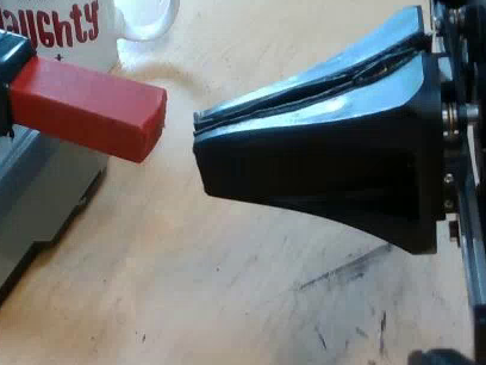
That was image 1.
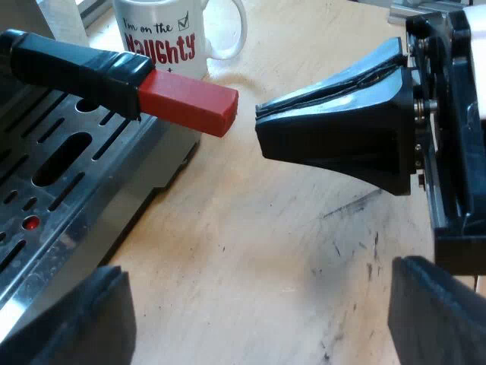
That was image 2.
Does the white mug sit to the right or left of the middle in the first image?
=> left
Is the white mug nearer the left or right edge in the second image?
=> left
